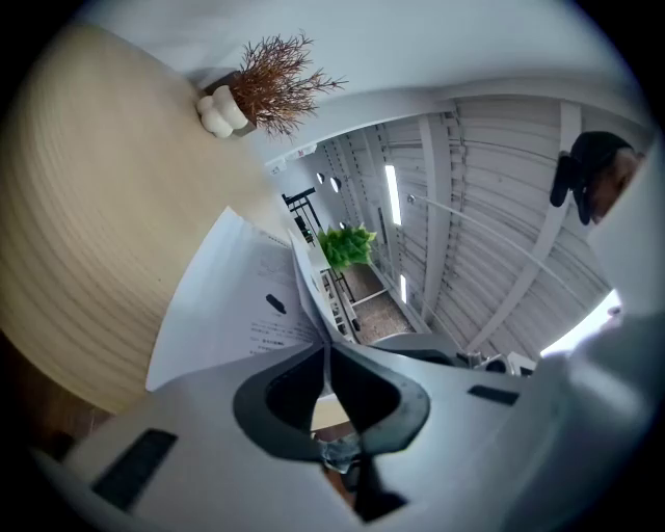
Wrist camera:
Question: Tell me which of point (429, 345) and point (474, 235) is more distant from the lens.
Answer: Point (474, 235)

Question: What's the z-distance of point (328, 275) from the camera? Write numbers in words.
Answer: Two hundred thirty-one centimetres

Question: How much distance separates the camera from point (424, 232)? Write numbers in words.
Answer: Three hundred six centimetres

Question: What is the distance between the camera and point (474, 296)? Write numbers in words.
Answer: Two hundred thirty-one centimetres

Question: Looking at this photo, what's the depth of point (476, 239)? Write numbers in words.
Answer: One hundred ninety-one centimetres

